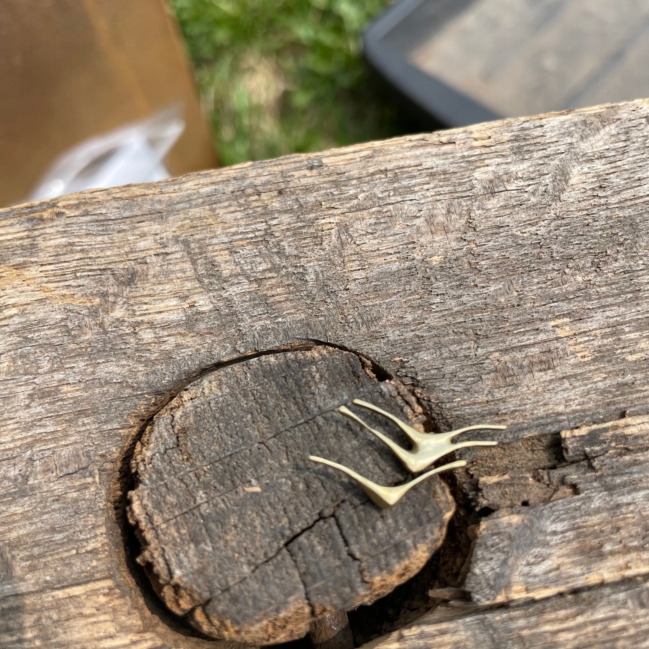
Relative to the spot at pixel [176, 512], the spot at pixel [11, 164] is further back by 9.9 centimeters.
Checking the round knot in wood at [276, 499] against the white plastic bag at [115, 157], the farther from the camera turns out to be the white plastic bag.
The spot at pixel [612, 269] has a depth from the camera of 13.3 centimeters.
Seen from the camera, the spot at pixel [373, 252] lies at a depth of 13.4 centimeters.
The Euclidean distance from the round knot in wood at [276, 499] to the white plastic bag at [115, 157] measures 16.5 centimeters.
